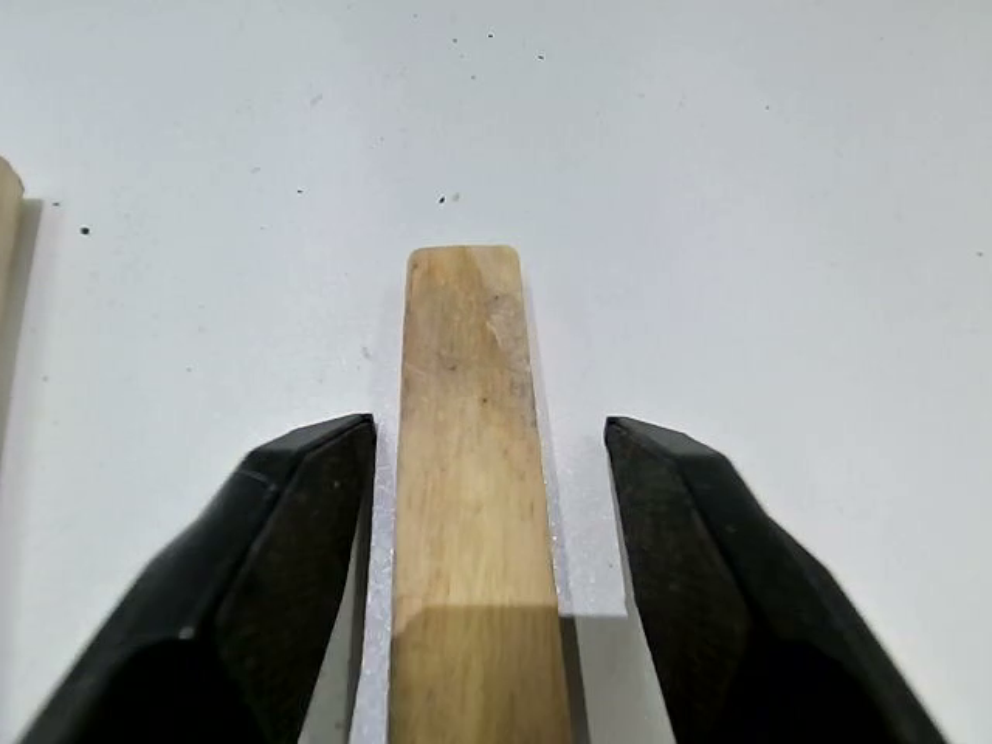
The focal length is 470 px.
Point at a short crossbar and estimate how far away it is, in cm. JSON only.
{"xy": [464, 510], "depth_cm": 8.4}
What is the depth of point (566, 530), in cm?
10.1
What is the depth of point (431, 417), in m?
0.092
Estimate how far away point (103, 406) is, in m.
0.107
